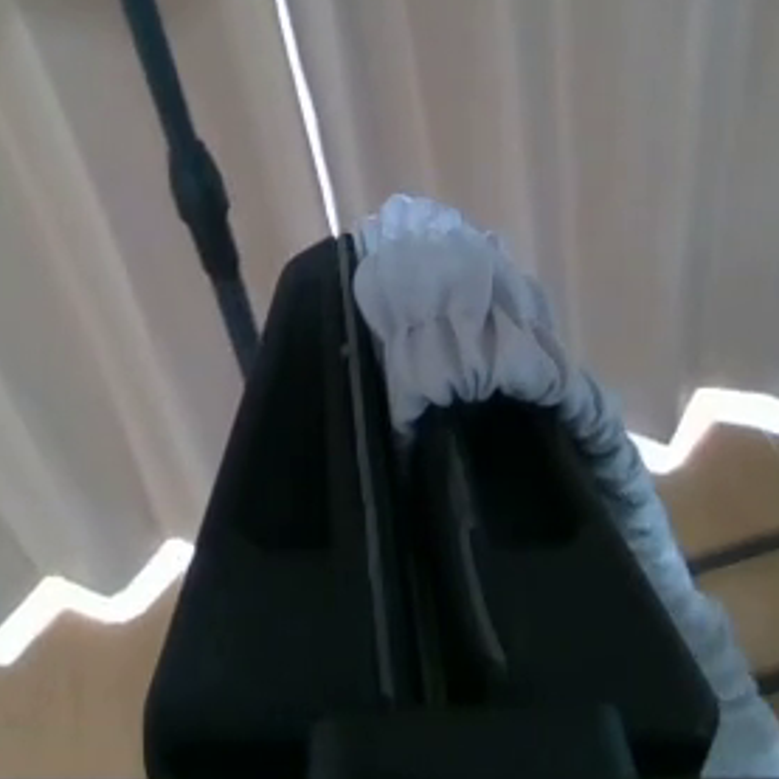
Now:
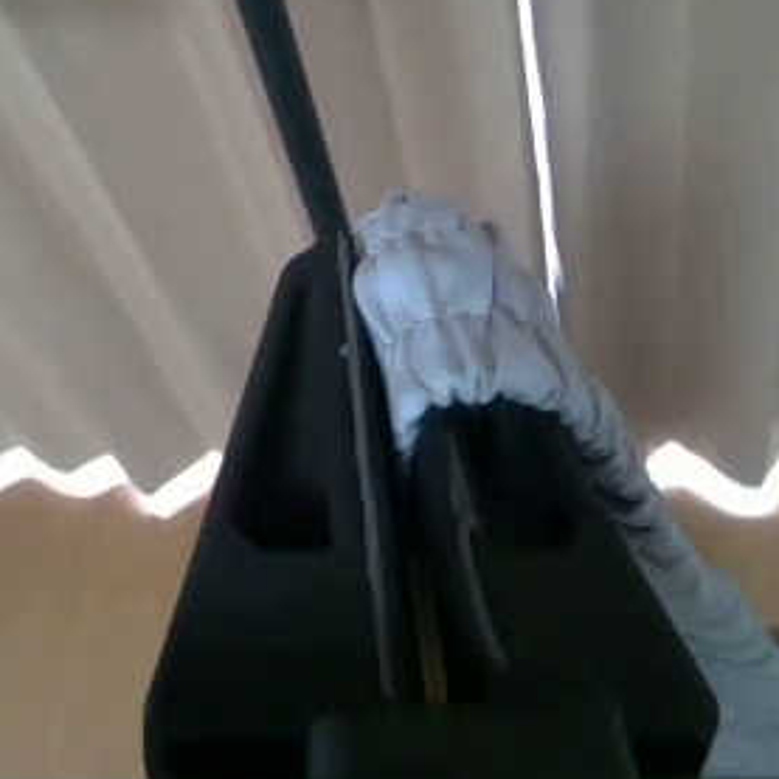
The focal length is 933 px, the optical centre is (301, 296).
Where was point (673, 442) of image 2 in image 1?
hidden
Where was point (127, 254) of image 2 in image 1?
out of view
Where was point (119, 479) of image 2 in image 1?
out of view
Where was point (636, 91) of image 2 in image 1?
[386, 102]
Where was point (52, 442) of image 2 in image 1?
out of view
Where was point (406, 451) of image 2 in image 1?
on the gripper
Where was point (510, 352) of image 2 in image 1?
on the gripper
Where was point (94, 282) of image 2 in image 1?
out of view
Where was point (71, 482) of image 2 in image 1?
out of view
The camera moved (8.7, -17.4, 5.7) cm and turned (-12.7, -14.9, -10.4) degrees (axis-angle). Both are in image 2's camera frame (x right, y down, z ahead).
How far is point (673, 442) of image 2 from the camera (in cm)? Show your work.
Same point in image 1: hidden, so can't triangulate
Depth ≈ 111.4 cm
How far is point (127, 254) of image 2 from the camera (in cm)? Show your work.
Same point in image 1: out of view, so can't triangulate
Depth ≈ 92.5 cm
